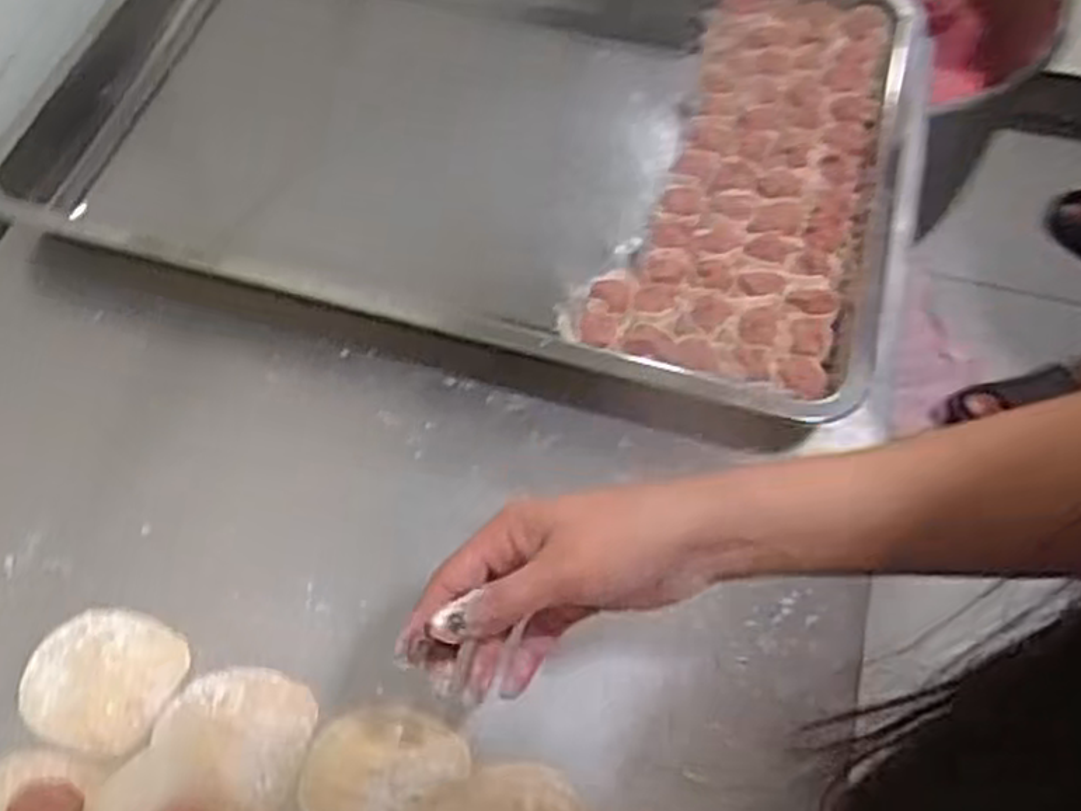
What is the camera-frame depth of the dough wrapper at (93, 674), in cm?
56.3
